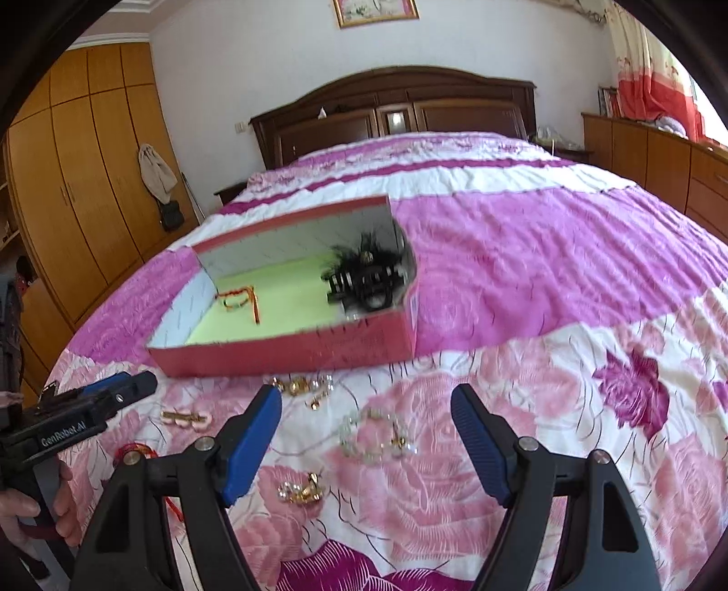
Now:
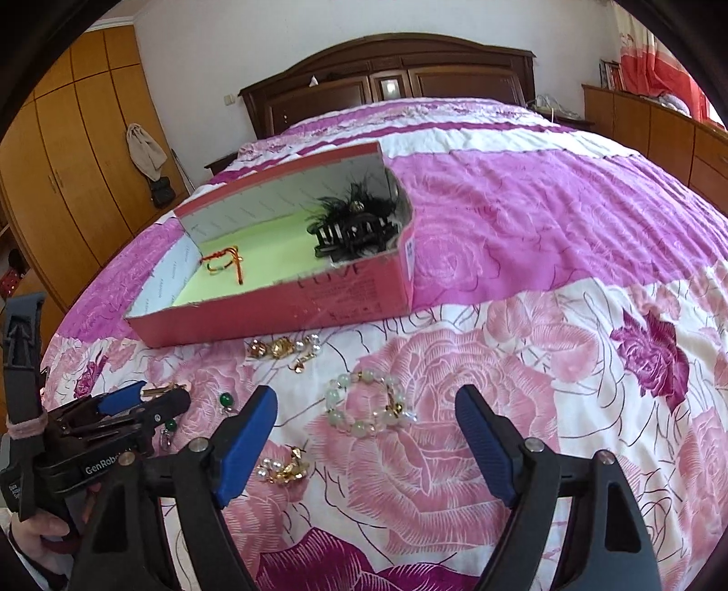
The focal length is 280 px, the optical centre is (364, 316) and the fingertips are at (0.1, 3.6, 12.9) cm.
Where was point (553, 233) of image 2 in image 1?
[545, 281]
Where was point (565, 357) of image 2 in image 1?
[548, 396]
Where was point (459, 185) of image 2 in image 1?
[460, 233]
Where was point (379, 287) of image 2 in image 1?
[386, 337]
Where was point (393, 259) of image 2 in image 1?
[400, 315]
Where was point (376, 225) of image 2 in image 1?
[384, 275]
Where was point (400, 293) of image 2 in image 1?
[405, 343]
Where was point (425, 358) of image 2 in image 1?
[425, 398]
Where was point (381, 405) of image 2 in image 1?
[387, 438]
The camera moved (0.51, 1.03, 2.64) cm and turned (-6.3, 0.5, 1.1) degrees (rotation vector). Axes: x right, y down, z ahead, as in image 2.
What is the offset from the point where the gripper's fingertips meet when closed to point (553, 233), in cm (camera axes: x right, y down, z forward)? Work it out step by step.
Match in image 1: (545, 281)
Lens distortion: too large to triangulate
Depth ~ 19.5 cm
Right of the camera ~ 16.4 cm
Down from the camera ~ -7.2 cm
From the fingertips = (right, down, depth) - fingertips = (16.4, -7.2, 19.5) - (0.1, 3.6, 12.9) = (16.3, -10.8, 6.6) cm
Between the fingers? no
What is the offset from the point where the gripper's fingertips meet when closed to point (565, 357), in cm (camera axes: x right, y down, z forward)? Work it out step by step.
Match in image 1: (548, 396)
Lens distortion: large, but it has little effect on this depth
Without the rotation = (548, 396) rotated by (6.3, -0.5, -1.1) degrees = (541, 360)
Shift in x = 541 - 565 = -24 px
Pixels from centre = 541 - 364 = 177 px
Depth = (focal length * move right - pixels from centre * move ahead) / shift = (280 * 0.51 - 177 * 2.64) / (-24) = (142.8 - 467.28) / (-24) = -324.48 / (-24) = 13.5 cm
Right of the camera ~ 12.0 cm
Down from the camera ~ 2.4 cm
From the fingertips = (right, down, depth) - fingertips = (12.0, 2.4, 13.5) - (0.1, 3.6, 12.9) = (11.9, -1.2, 0.6) cm
Between the fingers? no
